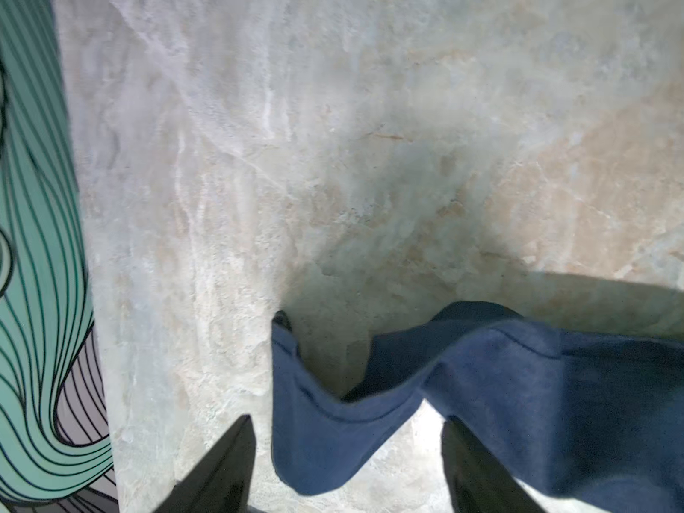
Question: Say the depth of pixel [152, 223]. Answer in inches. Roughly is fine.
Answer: About 10 inches from the camera.

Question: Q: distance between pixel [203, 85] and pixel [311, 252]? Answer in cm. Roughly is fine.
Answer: Around 15 centimetres.

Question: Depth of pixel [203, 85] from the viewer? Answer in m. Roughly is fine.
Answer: Approximately 0.23 metres.

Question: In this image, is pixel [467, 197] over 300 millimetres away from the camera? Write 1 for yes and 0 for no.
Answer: 0

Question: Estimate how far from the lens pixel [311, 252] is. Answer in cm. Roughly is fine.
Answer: Roughly 23 centimetres from the viewpoint.

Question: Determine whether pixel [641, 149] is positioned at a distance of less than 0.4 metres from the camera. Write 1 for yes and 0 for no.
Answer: 1

